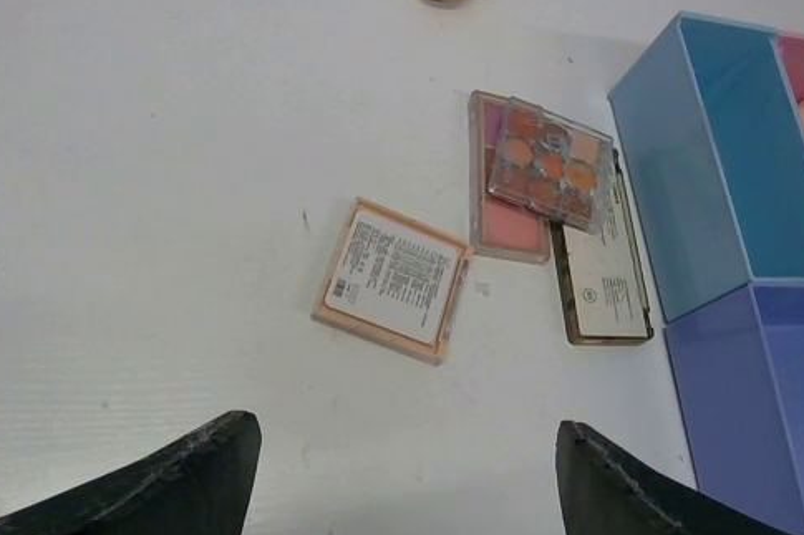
The real width of the square palette at (552, 163) is roughly 0.074m.
The square palette at (552, 163) appears at a camera distance of 0.382m.
